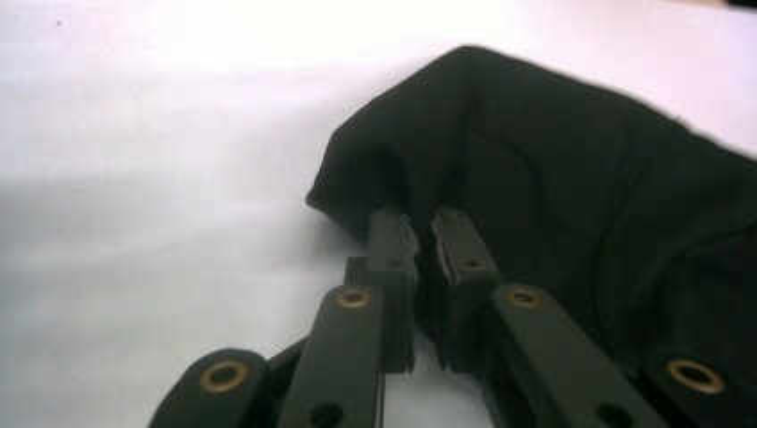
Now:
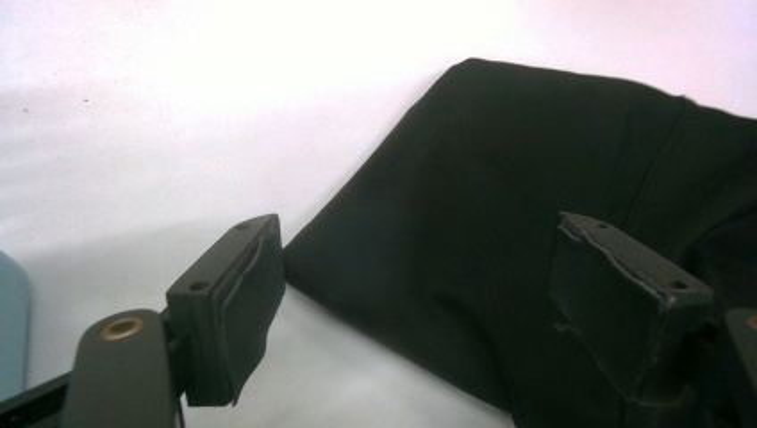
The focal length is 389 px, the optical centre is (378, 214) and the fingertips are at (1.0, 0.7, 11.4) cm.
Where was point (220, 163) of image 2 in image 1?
[207, 115]
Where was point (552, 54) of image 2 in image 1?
[552, 57]
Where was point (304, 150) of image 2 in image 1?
[298, 114]
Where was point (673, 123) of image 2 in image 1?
[665, 144]
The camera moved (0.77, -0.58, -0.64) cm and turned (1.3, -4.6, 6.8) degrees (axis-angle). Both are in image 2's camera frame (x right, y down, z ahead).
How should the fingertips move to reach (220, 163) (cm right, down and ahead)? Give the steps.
In image 1: (207, 115)
Lens distortion: small
Without the rotation = (207, 115) rotated by (-1.3, 4.6, -6.8) degrees = (234, 146)
Disparity in y = 146 − 163 = -17 px
Pixels from centre = 146 − 214 = -68 px
Depth = (focal length × move down − pixels from centre × move ahead) ÷ disparity = (389 × (-0.58) − (-68) × (-0.64)) ÷ (-17) = (-225.62 − 43.52) ÷ (-17) = -269.14 ÷ (-17) = 15.8 cm
Right of the camera = (x − centre x) × depth ÷ focal length = (220 − 378) × 15.8 ÷ 389 = -6.4 cm
Down from the camera = (y − centre y) × depth ÷ focal length = (163 − 214) × 15.8 ÷ 389 = -2.1 cm
Offset = (right, down, depth) − fingertips = (-6.4, -2.1, 15.8) − (1.0, 0.7, 11.4) = (-7.4, -2.8, 4.4) cm
Is that point where the fingertips would close? no
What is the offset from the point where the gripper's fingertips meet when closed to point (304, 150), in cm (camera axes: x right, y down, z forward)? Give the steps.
In image 1: (298, 114)
Lens distortion: small
Without the rotation = (298, 114) rotated by (-1.3, 4.6, -6.8) degrees = (320, 133)
Disparity in y = 133 − 150 = -17 px
Pixels from centre = 133 − 214 = -81 px
Depth = (focal length × move down − pixels from centre × move ahead) ÷ disparity = (389 × (-0.58) − (-81) × (-0.64)) ÷ (-17) = (-225.62 − 51.84) ÷ (-17) = -277.46 ÷ (-17) = 16.3 cm
Right of the camera = (x − centre x) × depth ÷ focal length = (304 − 378) × 16.3 ÷ 389 = -3.1 cm
Down from the camera = (y − centre y) × depth ÷ focal length = (150 − 214) × 16.3 ÷ 389 = -2.7 cm
Offset = (right, down, depth) − fingertips = (-3.1, -2.7, 16.3) − (1.0, 0.7, 11.4) = (-4.1, -3.4, 4.9) cm
Is that point where the fingertips would close? no
